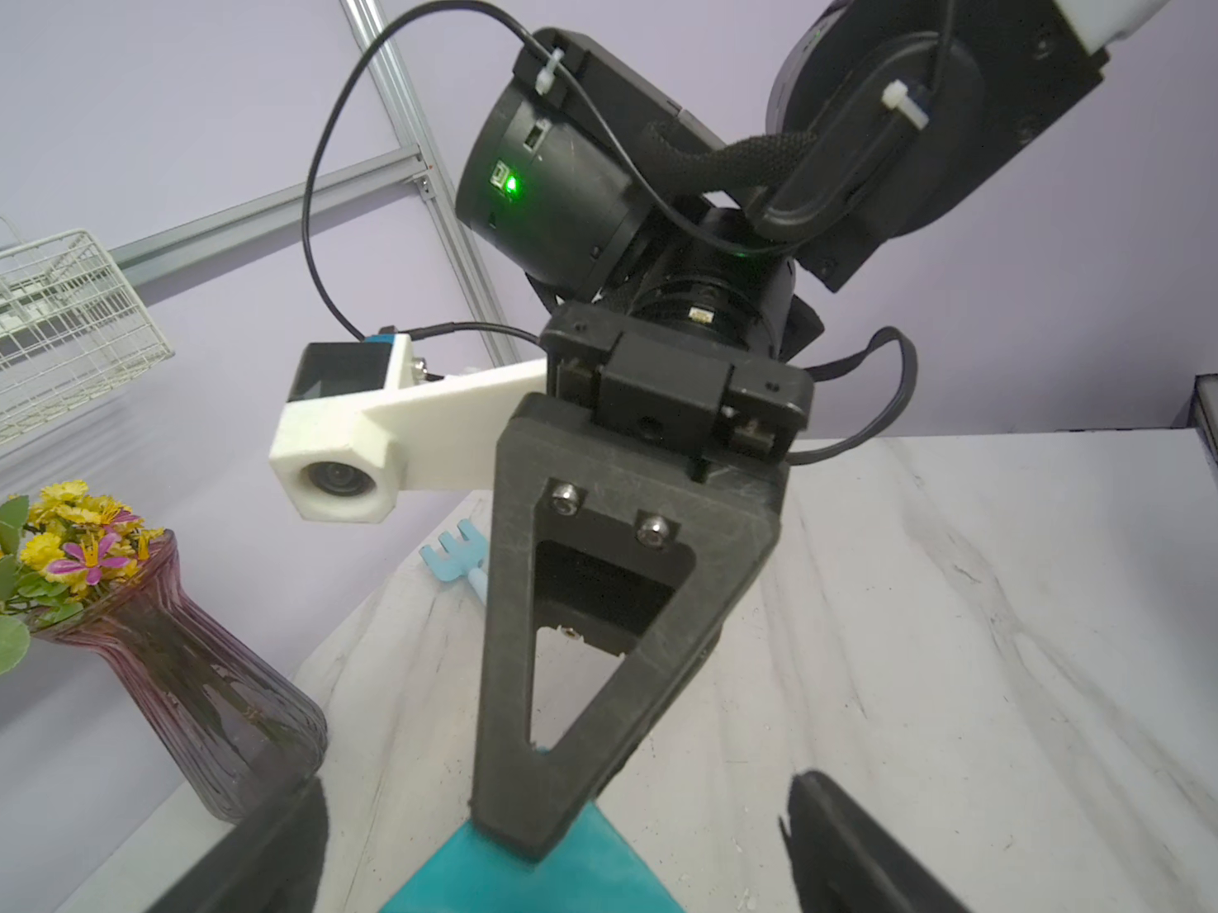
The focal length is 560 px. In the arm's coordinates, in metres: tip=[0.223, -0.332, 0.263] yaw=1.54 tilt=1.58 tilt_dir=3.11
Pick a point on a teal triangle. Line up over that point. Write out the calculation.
Teal triangle: at (556, 891)
Spot straight below the gripper: (597, 871)
Offset right in the picture ≈ -0.008 m
Offset up in the picture ≈ -0.002 m
Picture right, in the arm's axes = (cos(yaw), sin(yaw)) = (cos(1.54), sin(1.54)) = (0.031, 1.000)
Picture up, in the arm's axes = (-sin(yaw), cos(yaw)) = (-1.000, 0.031)
Move = offset right × picture right + offset up × picture up = -0.008 × (0.031, 1.000) + (-0.002) × (-1.000, 0.031) = (0.002, -0.008) m
Target = tip + move = (0.223, -0.332) + (0.002, -0.008) = (0.225, -0.340) m
Length of the move = √(0.002² + (-0.008)²) = 0.008 m
Lined up to begin with (within 0.02 m)? 0.008 < 0.02, so yes
